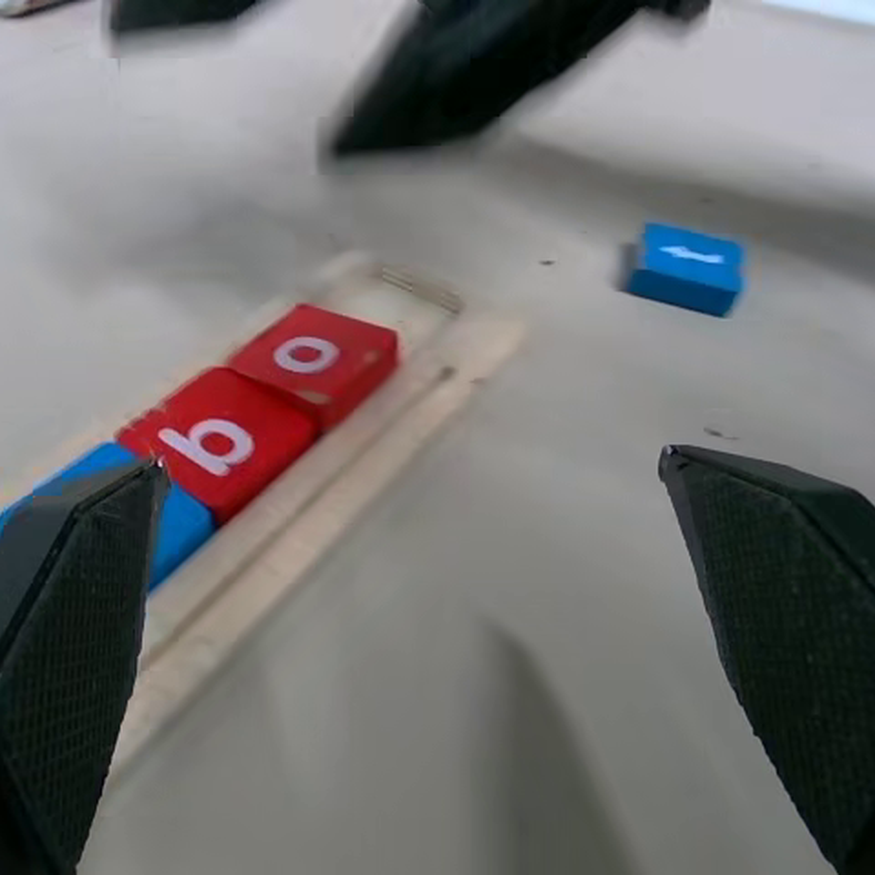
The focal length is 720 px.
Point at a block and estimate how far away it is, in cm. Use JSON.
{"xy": [323, 356], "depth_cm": 17.5}
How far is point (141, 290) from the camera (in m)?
0.204
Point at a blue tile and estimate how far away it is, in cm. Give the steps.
Pixel: (688, 268)
Edge pixels: (637, 256), (743, 283)
Apparent size = √((743 - 637)² + (283 - 256)²) = 109 px
Real size ≈ 3.1 cm
Distance = focal length × real size / apparent size = 720 × 3.1 / 109 = 20.5 cm
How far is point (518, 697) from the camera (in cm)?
12.4
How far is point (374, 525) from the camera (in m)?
0.151
